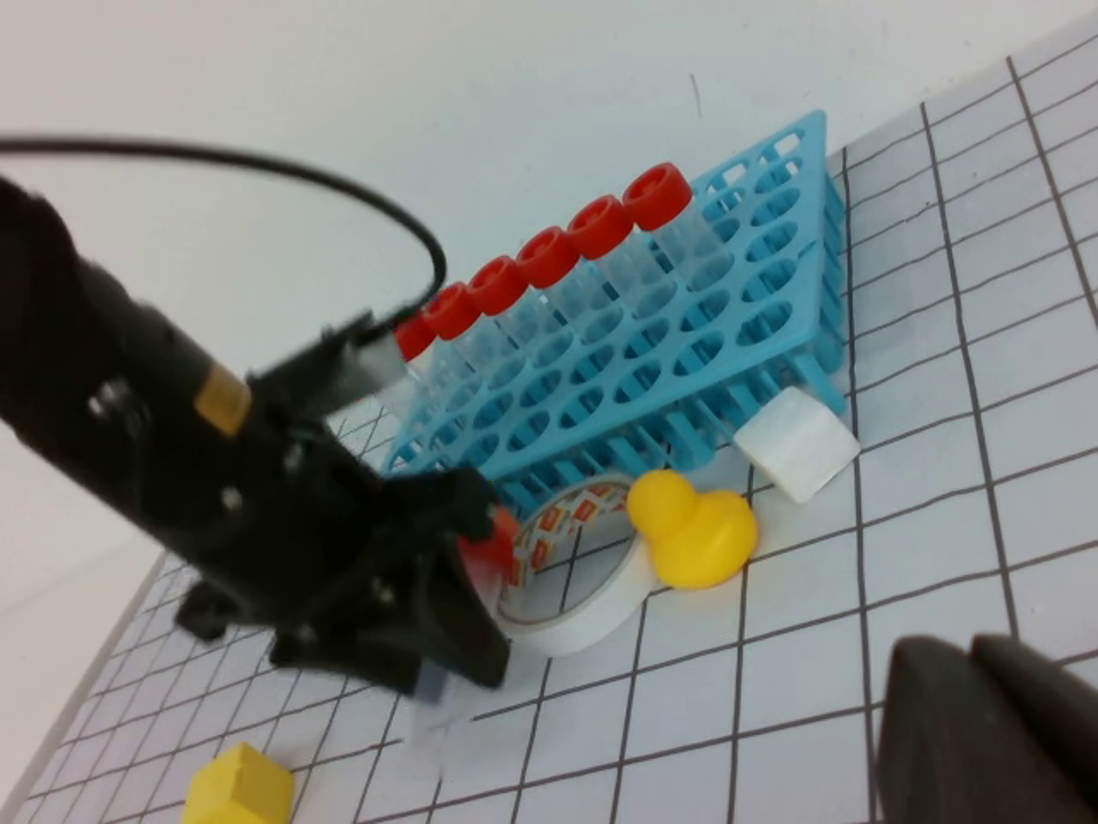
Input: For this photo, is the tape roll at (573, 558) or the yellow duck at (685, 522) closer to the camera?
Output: yellow duck
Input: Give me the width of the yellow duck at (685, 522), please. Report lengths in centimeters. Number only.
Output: 4.2
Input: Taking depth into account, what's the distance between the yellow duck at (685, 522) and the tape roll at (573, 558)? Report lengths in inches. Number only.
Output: 3.2
